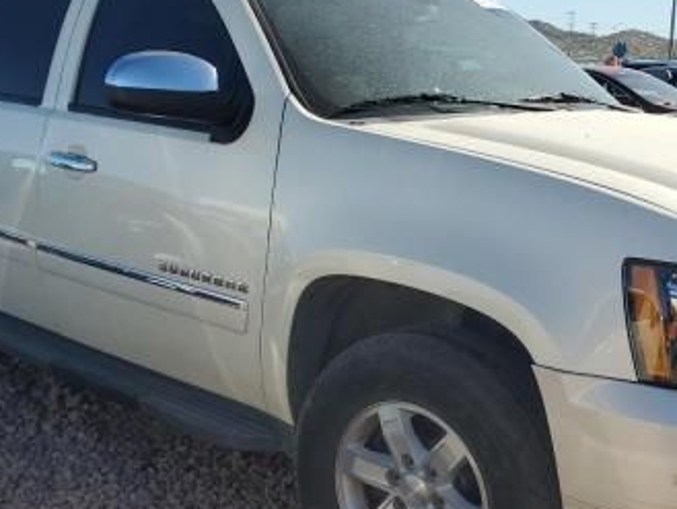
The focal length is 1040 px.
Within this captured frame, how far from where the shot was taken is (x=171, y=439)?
165 inches

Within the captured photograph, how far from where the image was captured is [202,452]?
4092mm

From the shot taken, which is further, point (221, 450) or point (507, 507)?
point (221, 450)

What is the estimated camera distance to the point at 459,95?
347 cm

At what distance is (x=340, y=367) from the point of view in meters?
2.84

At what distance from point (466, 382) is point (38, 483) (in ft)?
6.36

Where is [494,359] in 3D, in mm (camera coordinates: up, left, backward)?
(-263, -391, -2580)

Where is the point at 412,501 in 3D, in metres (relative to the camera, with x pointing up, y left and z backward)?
(-0.66, -0.20, -2.78)

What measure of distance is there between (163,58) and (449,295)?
118cm

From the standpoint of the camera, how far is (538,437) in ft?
8.10

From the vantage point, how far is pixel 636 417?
2.26m

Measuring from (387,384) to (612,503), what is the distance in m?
0.67

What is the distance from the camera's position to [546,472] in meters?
2.48

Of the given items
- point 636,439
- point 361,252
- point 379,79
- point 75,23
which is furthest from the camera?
point 75,23

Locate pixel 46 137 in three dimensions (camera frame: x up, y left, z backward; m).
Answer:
(0.43, 1.08, -3.90)

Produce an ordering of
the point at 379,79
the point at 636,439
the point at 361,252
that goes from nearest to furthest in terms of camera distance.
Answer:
the point at 636,439, the point at 361,252, the point at 379,79

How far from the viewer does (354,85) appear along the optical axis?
328 centimetres

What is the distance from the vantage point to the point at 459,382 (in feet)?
8.37

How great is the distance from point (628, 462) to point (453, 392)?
472 mm

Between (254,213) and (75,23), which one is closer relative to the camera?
(254,213)

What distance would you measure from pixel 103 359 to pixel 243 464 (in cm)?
66

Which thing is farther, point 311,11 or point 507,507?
point 311,11

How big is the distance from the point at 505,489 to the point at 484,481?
66mm
